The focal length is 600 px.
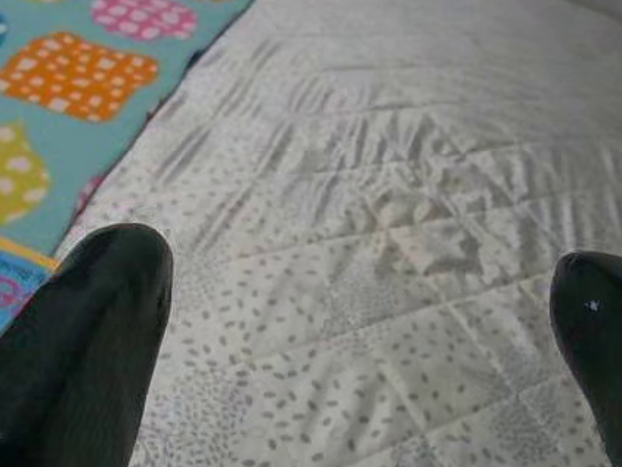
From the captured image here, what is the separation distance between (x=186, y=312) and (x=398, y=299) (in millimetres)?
187

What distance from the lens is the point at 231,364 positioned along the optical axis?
1.477 ft

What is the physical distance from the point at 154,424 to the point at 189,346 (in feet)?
0.22

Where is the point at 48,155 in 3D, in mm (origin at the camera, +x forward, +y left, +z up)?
(551, 239, 70)

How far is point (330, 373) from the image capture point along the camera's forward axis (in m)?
0.47

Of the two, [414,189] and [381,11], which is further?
[381,11]

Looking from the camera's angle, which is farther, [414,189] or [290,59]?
[290,59]

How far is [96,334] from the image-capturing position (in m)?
0.07

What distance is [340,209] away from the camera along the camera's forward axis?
605 mm

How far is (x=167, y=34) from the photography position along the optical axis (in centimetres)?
75.0

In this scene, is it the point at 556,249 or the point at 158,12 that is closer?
the point at 556,249

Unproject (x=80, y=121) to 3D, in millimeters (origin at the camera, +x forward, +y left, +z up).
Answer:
(595, 227, 109)

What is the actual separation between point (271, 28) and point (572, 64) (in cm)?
55.7

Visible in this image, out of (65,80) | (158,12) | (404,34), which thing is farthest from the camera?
(404,34)

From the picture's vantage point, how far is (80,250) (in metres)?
0.09

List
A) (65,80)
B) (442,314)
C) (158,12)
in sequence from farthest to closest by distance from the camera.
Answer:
(158,12), (65,80), (442,314)

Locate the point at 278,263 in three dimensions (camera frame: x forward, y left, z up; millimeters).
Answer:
(531, 29, -28)

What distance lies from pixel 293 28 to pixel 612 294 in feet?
2.72

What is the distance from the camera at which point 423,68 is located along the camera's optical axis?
34.45 inches

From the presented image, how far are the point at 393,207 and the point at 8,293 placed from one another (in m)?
0.37

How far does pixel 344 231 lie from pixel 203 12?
16.42 inches

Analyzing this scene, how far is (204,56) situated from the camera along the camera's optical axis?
2.429 ft

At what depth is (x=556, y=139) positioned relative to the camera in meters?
0.83
